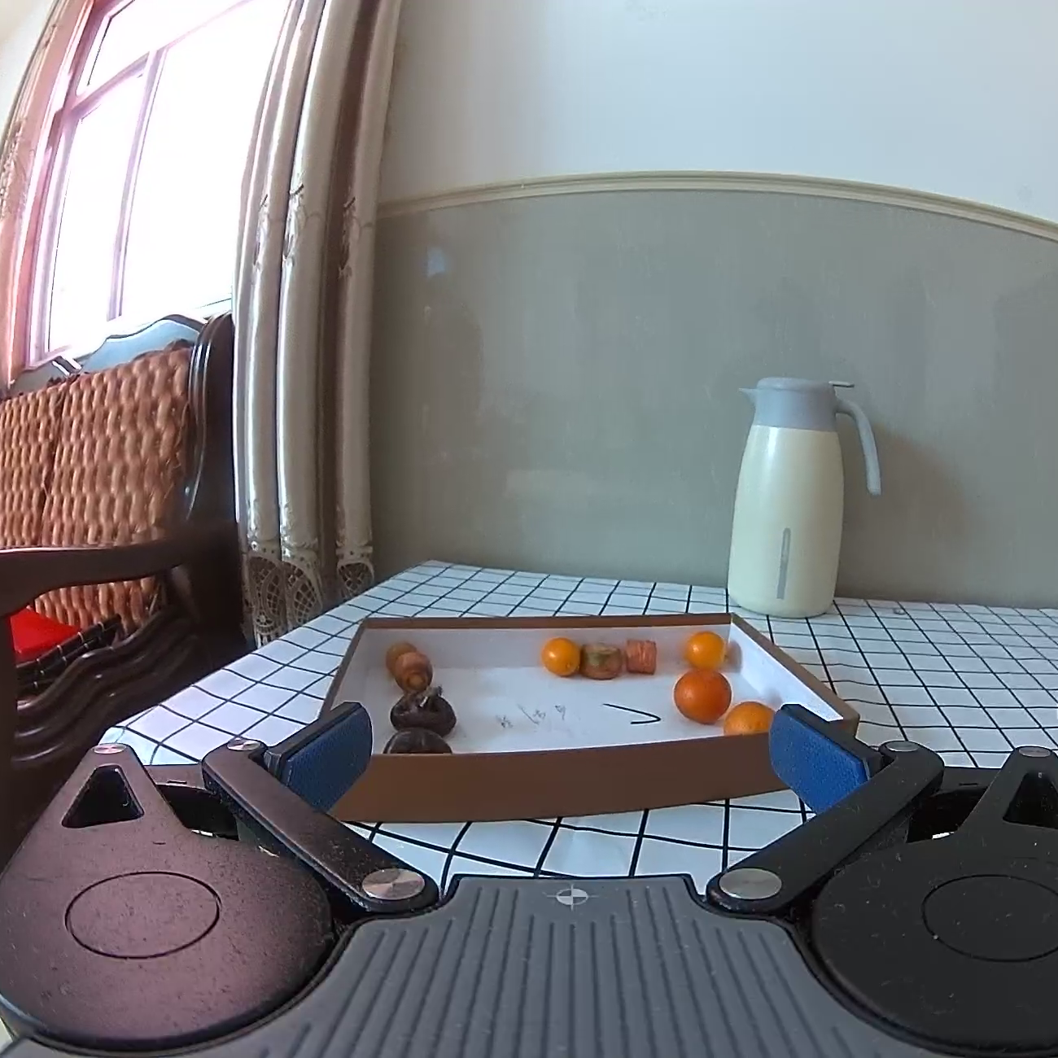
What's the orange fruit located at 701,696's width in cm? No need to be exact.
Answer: about 4 cm
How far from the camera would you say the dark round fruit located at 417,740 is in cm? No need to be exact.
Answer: about 34 cm
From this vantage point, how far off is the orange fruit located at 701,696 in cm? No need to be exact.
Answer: about 43 cm
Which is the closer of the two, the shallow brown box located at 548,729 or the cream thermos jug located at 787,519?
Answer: the shallow brown box
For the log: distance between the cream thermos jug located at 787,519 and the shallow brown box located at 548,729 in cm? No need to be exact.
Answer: about 38 cm
